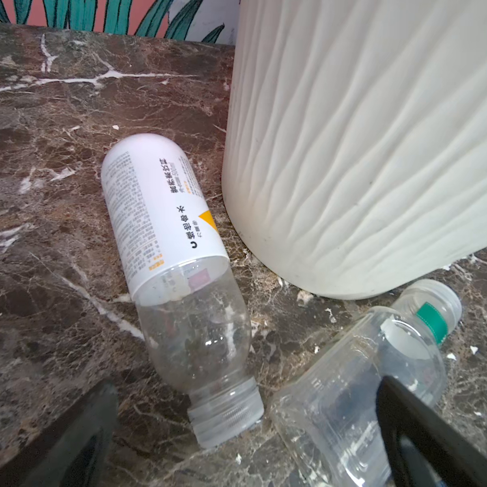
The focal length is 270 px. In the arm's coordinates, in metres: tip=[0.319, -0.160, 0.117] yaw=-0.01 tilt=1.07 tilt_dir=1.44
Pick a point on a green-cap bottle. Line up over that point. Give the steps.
Green-cap bottle: at (368, 380)
Where the gripper would land: (217, 407)
Error right in the image ≈ 0.086 m
Error up in the image ≈ 0.013 m
Image right, in the arm's axes = (cos(yaw), sin(yaw)) = (cos(-0.01), sin(-0.01)) = (1.000, -0.010)
Image up, in the arm's axes = (-sin(yaw), cos(yaw)) = (0.010, 1.000)
Move = error right × image right + error up × image up = 0.086 × (1.000, -0.010) + 0.013 × (0.010, 1.000) = (0.086, 0.012) m
New position = tip + move = (0.319, -0.160) + (0.086, 0.012) = (0.405, -0.148) m
Distance to move = √(0.086² + 0.012²) = 0.087 m
Lined up to begin with (within 0.02 m)? 0.087 ≥ 0.02, so no
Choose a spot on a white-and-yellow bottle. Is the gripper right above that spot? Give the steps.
White-and-yellow bottle: at (164, 219)
Where the gripper would land: (217, 407)
Error right in the image ≈ -0.040 m
Error up in the image ≈ 0.089 m
Image right, in the arm's axes = (cos(yaw), sin(yaw)) = (cos(-0.01), sin(-0.01)) = (1.000, -0.010)
Image up, in the arm's axes = (-sin(yaw), cos(yaw)) = (0.010, 1.000)
Move = error right × image right + error up × image up = -0.040 × (1.000, -0.010) + 0.089 × (0.010, 1.000) = (-0.039, 0.089) m
New position = tip + move = (0.319, -0.160) + (-0.039, 0.089) = (0.280, -0.071) m
Distance to move = √((-0.039)² + 0.089²) = 0.097 m
Lined up (within 0.02 m)? 0.097 ≥ 0.02, so no
